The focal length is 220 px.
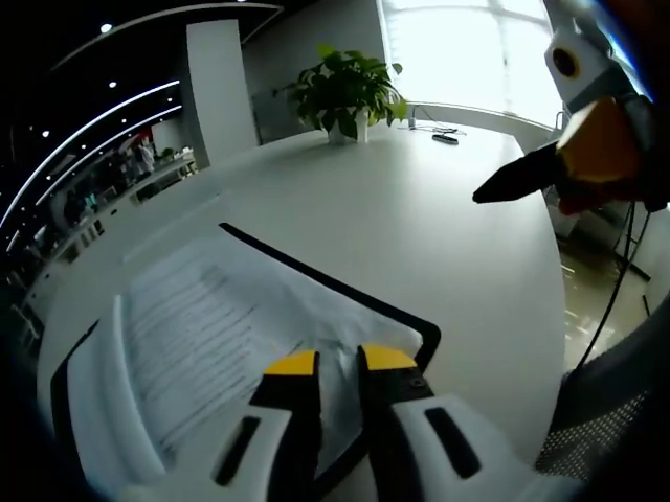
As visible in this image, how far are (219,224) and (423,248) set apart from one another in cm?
28.5

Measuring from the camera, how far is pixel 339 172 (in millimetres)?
414

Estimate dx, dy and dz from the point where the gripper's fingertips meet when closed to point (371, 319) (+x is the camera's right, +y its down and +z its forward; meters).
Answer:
(0.016, -0.015, 0.017)

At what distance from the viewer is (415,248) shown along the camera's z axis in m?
0.200

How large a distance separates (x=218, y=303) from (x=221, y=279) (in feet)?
0.107

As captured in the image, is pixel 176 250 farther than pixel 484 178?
No

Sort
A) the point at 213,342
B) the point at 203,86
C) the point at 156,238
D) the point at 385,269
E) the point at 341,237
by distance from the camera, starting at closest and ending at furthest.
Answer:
the point at 213,342 → the point at 385,269 → the point at 341,237 → the point at 156,238 → the point at 203,86

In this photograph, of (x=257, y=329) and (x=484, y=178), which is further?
(x=484, y=178)

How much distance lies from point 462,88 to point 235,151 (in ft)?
8.781

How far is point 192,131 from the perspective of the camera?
6.731ft

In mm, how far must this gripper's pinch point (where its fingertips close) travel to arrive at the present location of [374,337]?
20

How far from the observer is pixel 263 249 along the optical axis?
22.9 cm

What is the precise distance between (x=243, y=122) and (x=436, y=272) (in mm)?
3011

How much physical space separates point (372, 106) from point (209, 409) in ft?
2.433

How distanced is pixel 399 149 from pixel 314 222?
0.421 metres

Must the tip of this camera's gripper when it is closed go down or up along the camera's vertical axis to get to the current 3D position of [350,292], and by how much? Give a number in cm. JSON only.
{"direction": "up", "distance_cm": 2.6}

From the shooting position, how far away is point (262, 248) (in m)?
0.231

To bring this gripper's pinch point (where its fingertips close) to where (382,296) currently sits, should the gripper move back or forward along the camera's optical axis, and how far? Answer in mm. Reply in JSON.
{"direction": "forward", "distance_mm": 45}

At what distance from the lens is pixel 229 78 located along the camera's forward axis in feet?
6.073

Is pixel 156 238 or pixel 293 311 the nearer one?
pixel 293 311

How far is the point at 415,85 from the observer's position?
1653mm

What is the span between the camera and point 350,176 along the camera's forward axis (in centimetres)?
38.6

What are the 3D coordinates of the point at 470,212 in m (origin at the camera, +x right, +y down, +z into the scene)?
(0.166, -0.048, 0.241)

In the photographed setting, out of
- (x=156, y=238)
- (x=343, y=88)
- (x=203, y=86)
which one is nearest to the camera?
(x=156, y=238)

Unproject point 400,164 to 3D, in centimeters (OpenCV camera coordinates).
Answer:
(12.6, -17.7, 41.9)

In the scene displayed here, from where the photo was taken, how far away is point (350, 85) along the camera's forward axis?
1.562 ft

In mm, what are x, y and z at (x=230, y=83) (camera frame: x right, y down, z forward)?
(-1345, -2077, 1893)
